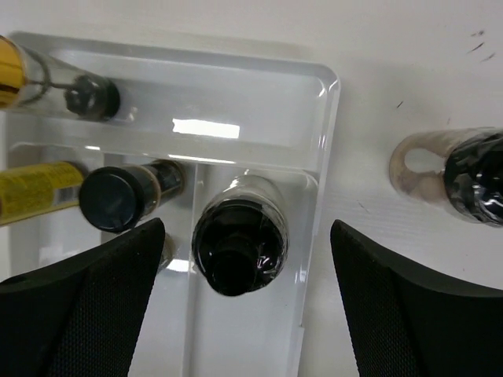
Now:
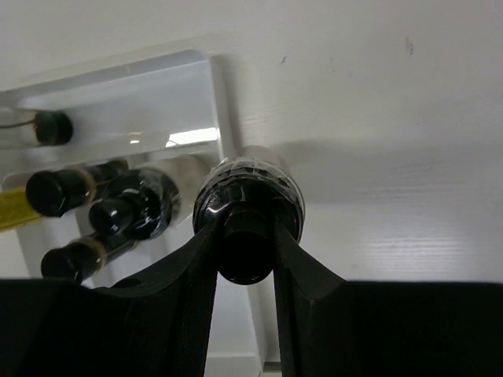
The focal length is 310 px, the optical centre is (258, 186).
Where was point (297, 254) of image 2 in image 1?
on the gripper
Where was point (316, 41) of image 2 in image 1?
[441, 95]
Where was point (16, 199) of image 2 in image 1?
[38, 183]
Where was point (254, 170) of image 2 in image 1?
moved
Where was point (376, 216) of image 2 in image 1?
hidden
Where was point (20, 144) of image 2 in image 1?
[65, 113]
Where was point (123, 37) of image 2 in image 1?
[222, 18]
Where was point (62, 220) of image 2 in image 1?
[70, 213]
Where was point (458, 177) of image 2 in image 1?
out of view
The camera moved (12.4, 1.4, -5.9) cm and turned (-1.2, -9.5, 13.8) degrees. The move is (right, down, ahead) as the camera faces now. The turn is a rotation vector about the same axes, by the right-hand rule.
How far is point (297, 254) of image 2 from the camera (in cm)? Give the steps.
Match in image 1: it moves with the camera, so can't triangulate
Depth by eye ~ 9.8 cm
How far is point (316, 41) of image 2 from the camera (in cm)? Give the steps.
Match in image 1: (441, 95)
Lens distortion: small
Corrected for the turn = (441, 95) rotated by (1.2, 9.5, -13.8) degrees = (487, 24)
Disparity in x = 487 - 316 = 171 px
Pixels from centre = 487 - 258 = 229 px
Depth = (focal length * move right - pixels from centre * move ahead) / disparity = (310 * 12.4 - 229 * (-5.9)) / 171 = (3844 - (-1351.1)) / 171 = 5195.1 / 171 = 30.4 cm
